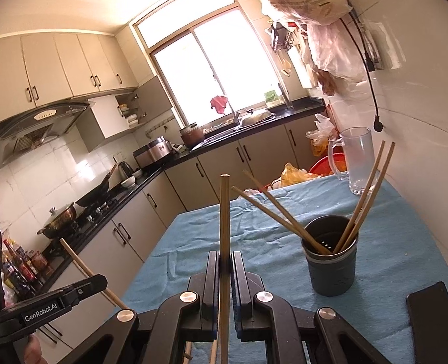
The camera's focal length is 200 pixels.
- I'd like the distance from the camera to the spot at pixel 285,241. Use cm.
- Approximately 39.8 centimetres.
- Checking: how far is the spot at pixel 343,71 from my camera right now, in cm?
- Approximately 50.4 centimetres.
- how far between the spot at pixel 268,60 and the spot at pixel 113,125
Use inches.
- Approximately 63.1 inches.
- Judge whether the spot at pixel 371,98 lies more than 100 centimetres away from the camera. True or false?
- False.
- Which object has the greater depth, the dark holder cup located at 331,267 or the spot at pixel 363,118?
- The spot at pixel 363,118.
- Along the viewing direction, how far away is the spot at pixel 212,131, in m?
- Approximately 2.070 metres.
